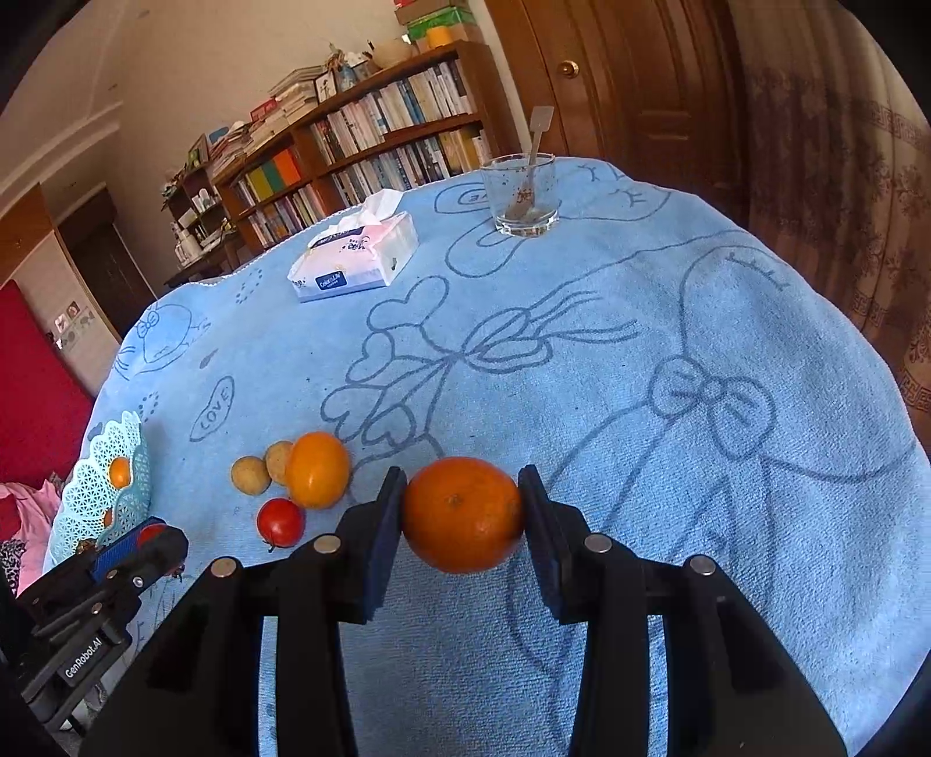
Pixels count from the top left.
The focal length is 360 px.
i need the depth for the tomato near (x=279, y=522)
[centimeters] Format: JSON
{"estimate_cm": 16.3}
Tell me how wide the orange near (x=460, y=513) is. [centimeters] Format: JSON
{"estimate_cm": 3.7}
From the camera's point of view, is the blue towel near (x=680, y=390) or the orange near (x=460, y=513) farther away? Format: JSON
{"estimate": "blue towel"}
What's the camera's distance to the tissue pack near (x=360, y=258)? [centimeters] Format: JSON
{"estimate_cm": 31.4}
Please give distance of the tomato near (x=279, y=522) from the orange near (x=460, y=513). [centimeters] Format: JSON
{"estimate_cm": 12.3}
